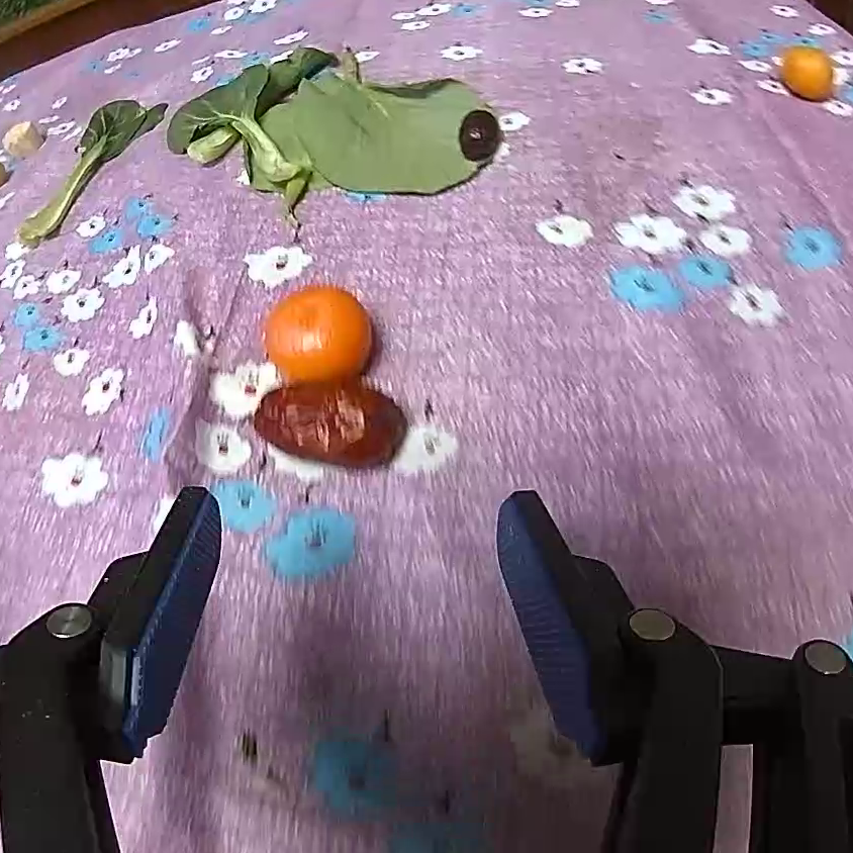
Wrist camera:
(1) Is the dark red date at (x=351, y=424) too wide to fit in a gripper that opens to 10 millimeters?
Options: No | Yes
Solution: Yes
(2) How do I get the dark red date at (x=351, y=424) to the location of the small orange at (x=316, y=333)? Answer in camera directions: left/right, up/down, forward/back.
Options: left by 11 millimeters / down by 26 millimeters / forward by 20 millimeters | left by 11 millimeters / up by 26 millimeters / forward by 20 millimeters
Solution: left by 11 millimeters / up by 26 millimeters / forward by 20 millimeters
